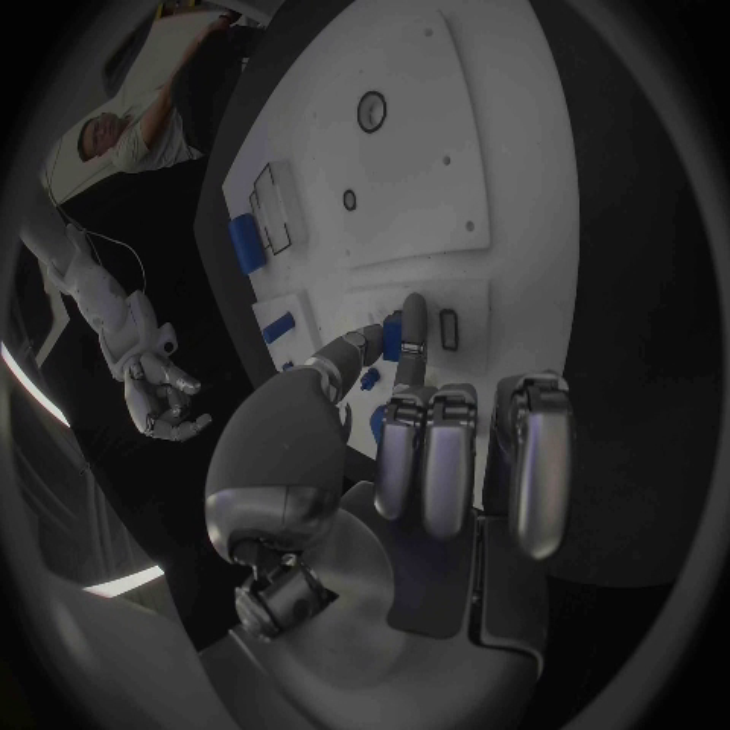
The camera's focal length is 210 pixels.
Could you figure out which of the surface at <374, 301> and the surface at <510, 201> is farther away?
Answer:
The surface at <374, 301>.
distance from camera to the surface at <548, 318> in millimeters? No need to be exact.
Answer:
90 millimeters.
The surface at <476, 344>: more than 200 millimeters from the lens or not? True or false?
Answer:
False.
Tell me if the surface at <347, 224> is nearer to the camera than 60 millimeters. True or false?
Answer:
False.
